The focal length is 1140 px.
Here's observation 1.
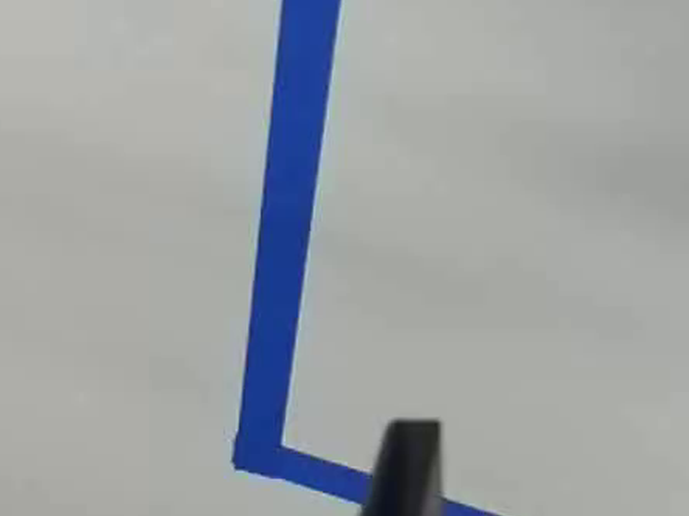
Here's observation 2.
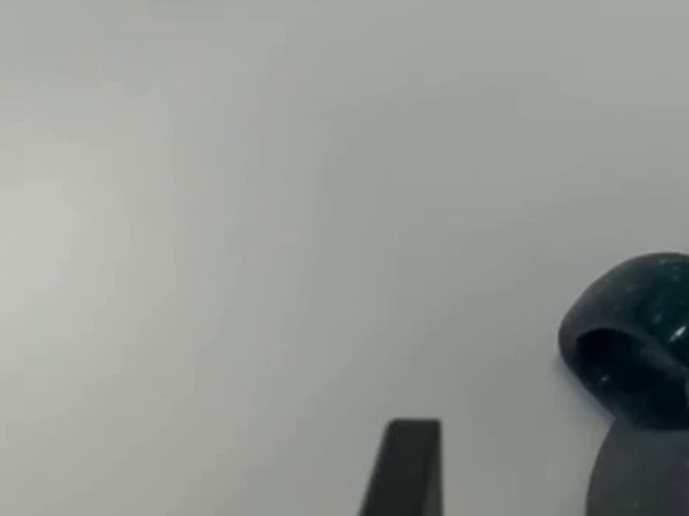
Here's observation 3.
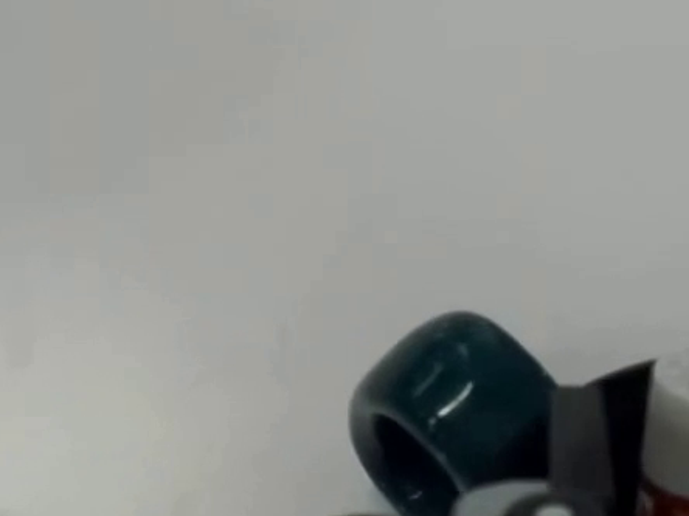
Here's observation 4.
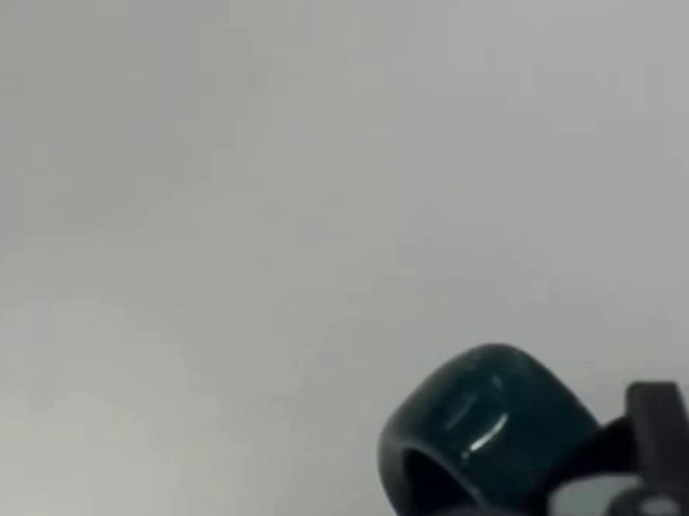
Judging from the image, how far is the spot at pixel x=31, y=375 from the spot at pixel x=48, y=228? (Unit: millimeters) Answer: 38 mm
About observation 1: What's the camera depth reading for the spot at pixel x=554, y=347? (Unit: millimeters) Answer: 504 mm
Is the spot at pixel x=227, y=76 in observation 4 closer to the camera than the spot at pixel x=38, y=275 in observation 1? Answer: Yes
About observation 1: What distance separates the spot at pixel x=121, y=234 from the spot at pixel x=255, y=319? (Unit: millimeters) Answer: 73 mm
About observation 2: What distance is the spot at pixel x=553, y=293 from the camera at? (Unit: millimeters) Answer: 337 mm
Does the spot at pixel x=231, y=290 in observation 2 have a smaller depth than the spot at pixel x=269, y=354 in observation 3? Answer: No
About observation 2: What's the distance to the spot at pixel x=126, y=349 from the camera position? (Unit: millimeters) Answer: 320 mm
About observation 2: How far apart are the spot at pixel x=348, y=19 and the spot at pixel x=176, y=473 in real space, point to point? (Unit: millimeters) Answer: 141 mm
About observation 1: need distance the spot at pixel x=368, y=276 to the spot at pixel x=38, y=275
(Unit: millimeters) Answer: 173 mm
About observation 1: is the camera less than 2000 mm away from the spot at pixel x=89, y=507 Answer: Yes
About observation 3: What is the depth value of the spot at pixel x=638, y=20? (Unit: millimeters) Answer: 319 mm
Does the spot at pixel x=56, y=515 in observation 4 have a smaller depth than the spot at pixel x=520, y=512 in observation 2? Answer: Yes
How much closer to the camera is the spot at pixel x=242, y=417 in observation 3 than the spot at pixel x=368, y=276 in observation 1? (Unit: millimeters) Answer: 248 mm
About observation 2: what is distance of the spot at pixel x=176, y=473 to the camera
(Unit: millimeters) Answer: 314 mm
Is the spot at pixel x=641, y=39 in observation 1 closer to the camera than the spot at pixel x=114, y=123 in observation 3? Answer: No
